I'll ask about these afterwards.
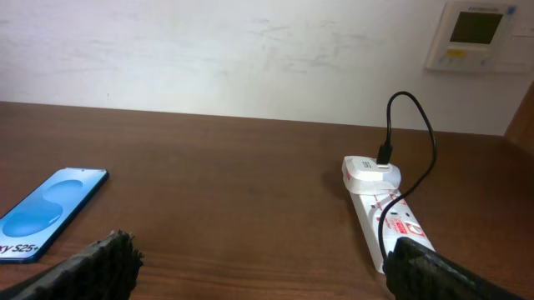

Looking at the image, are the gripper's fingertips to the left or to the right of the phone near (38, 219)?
Right.
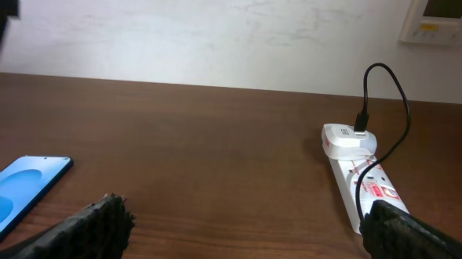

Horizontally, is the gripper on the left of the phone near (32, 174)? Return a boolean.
False
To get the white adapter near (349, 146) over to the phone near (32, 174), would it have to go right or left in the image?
Left.
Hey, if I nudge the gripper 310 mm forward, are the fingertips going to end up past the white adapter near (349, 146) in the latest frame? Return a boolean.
True
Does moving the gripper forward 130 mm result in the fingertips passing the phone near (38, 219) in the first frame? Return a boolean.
False
